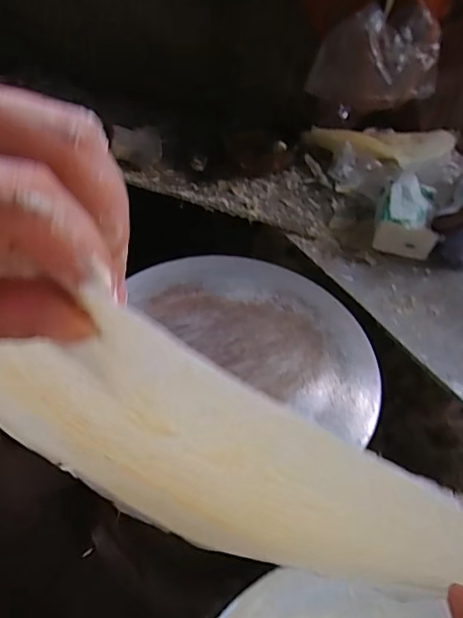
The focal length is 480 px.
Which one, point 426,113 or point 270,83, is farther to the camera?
point 270,83

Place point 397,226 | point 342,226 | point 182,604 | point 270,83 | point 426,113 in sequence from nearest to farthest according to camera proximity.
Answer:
point 397,226, point 342,226, point 182,604, point 426,113, point 270,83

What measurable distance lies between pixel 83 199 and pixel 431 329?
0.626m

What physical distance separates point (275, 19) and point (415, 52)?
1.498 feet

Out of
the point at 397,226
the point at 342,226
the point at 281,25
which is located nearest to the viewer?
the point at 397,226

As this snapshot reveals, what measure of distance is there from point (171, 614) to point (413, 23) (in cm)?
105.6

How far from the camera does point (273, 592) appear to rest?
1.485ft

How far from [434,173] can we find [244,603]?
2.215 ft

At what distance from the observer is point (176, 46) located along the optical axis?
1.324 meters

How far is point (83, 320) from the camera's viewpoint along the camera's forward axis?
0.122 m

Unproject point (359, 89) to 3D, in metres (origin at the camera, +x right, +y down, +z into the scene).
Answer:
(0.205, -0.352, 0.769)

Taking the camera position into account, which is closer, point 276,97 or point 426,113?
point 426,113

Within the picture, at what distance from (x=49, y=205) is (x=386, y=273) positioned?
68.9 cm

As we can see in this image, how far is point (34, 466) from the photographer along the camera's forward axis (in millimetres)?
857

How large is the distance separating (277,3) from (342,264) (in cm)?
65.5

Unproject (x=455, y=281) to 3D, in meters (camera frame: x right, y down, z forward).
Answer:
(0.338, -0.041, 0.726)

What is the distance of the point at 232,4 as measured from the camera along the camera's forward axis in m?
1.075

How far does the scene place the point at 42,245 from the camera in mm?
105

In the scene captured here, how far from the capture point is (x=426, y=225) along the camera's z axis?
28.01 inches

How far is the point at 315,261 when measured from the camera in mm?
749

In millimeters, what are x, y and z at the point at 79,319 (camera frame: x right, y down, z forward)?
(-39, 3, 122)

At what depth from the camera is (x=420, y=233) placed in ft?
2.329

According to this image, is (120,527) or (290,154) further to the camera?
(120,527)
